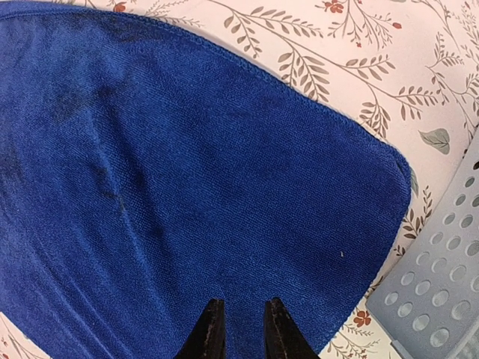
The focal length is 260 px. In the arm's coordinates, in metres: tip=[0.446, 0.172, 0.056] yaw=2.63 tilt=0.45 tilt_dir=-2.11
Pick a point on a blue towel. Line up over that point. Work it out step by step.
Blue towel: at (172, 179)
Going straight down, the gripper lands at: (242, 270)
Error right in the image ≈ -0.037 m
Error up in the image ≈ 0.052 m
Image right, in the arm's axes = (cos(yaw), sin(yaw)) = (cos(2.63), sin(2.63)) = (-0.872, 0.490)
Image up, in the arm's axes = (-sin(yaw), cos(yaw)) = (-0.490, -0.872)
Move = error right · image right + error up · image up = -0.037 · (-0.872, 0.490) + 0.052 · (-0.490, -0.872) = (0.007, -0.063) m
Target = tip + move = (0.446, 0.172) + (0.007, -0.063) = (0.453, 0.109) m
Distance to move = √(0.007² + (-0.063)²) = 0.063 m
Lined up before the move (within 0.02 m)? 0.063 ≥ 0.02, so no
